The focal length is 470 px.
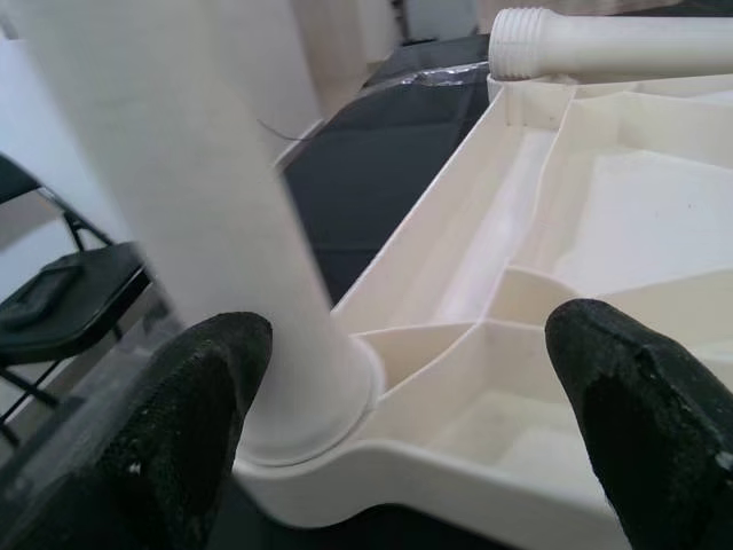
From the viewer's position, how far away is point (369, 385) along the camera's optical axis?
13.5 centimetres

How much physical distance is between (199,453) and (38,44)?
0.247ft

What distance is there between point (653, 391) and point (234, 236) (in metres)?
0.081

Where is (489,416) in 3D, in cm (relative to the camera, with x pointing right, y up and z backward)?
(4.2, -5.2, -16.2)

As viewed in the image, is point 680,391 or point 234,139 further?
point 234,139

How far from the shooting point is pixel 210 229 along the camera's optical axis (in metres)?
0.098

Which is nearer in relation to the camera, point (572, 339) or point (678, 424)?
point (678, 424)

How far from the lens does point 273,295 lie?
106 millimetres

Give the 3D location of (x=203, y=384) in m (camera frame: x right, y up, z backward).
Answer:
(-0.026, -0.018, -0.072)

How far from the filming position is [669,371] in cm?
6.6

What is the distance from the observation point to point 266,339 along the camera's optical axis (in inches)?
3.77

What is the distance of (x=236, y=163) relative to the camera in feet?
0.318

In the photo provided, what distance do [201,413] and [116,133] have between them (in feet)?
0.182

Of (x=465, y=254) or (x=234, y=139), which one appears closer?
(x=234, y=139)

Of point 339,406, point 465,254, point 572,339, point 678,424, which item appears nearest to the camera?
point 678,424

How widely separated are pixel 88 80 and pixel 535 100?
1.075 feet

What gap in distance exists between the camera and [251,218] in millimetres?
100

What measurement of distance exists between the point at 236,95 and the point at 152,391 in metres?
0.063

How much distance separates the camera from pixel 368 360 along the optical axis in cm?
13.8

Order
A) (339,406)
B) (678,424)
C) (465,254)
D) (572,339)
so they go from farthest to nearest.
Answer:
1. (465,254)
2. (339,406)
3. (572,339)
4. (678,424)

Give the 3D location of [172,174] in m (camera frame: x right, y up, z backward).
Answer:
(-0.039, 0.019, -0.092)

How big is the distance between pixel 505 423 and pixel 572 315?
0.080 metres

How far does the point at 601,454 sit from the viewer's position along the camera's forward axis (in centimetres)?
7.7
